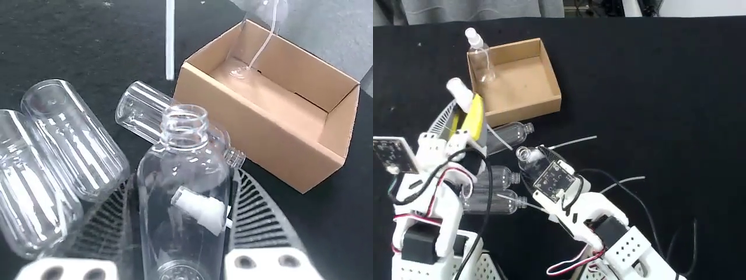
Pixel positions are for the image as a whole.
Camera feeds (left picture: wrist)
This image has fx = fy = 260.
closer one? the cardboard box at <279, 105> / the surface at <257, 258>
The surface at <257, 258>.
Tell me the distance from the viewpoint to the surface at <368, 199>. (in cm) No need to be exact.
26 cm.
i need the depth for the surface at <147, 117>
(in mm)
225 mm.
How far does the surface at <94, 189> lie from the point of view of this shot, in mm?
178 mm.
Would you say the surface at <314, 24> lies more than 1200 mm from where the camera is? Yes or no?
No.
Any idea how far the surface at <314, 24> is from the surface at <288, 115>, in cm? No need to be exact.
38 cm.
